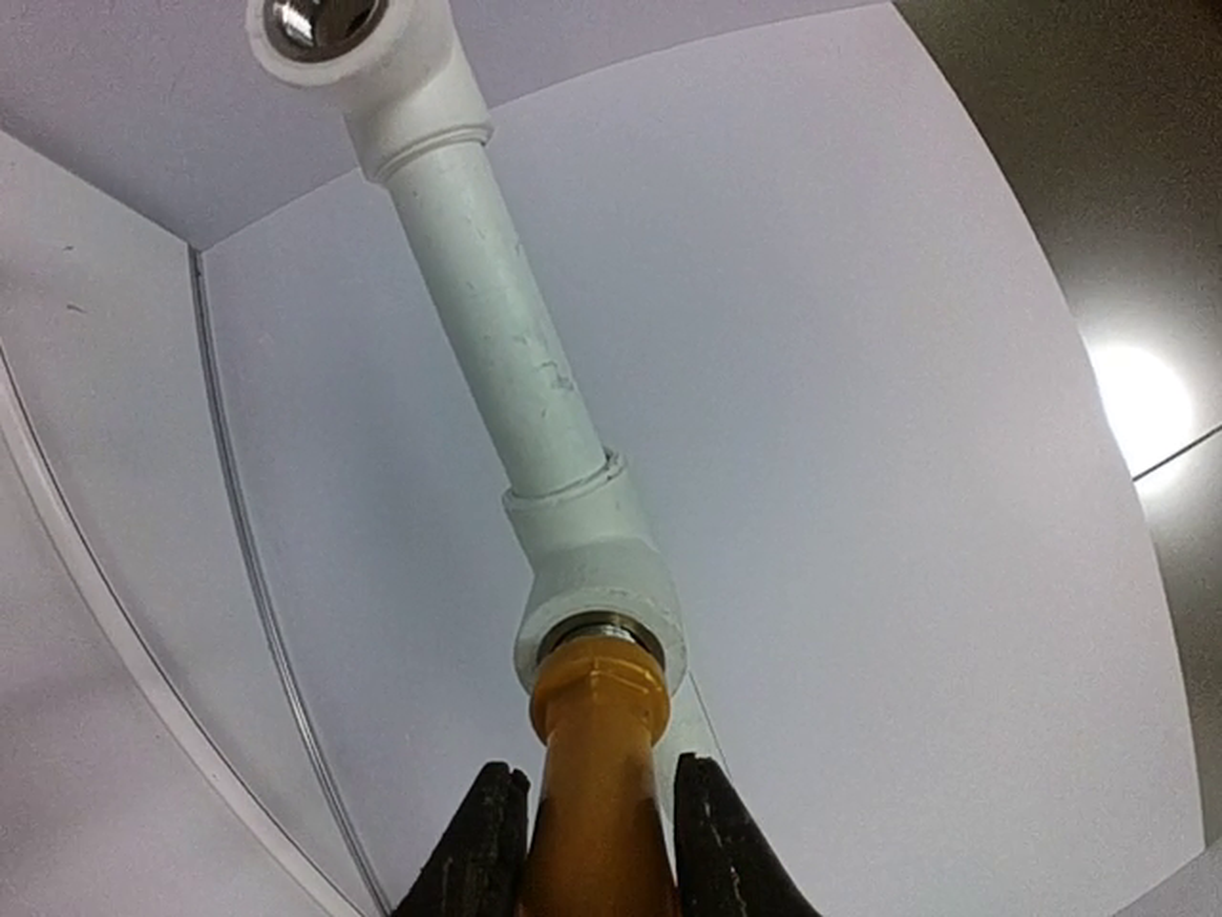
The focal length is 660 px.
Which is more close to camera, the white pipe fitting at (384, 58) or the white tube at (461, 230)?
Closer: the white pipe fitting
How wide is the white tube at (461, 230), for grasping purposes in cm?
Looks like 2.4 cm.
